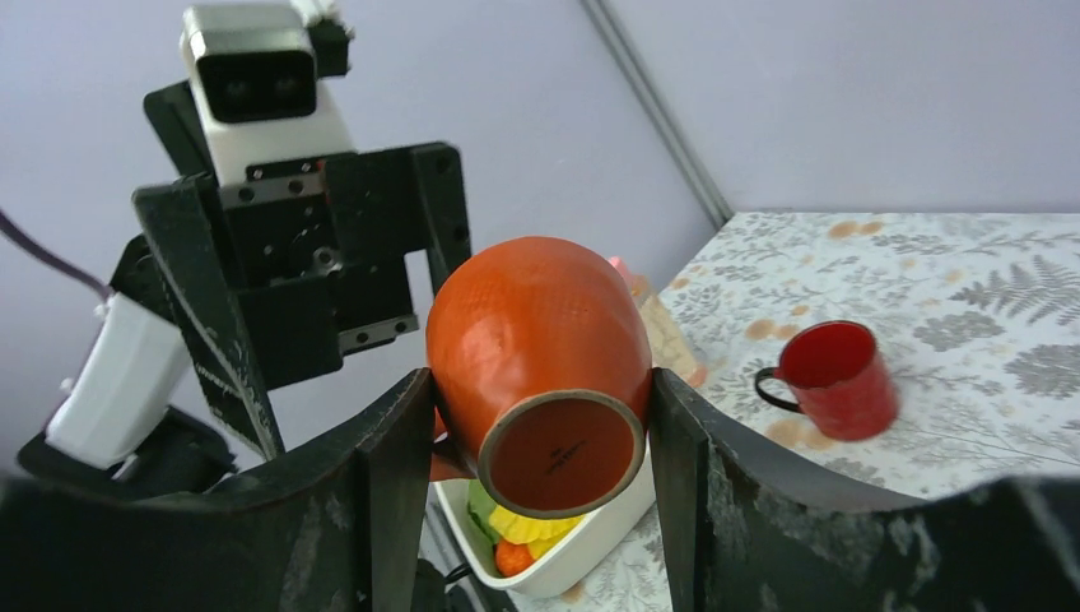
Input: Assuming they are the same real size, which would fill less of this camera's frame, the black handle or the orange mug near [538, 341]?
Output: The black handle
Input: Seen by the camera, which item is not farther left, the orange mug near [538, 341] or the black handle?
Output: The black handle
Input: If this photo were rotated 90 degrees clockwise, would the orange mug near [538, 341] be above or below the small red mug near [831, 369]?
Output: Above
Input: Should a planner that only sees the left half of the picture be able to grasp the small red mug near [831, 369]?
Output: No
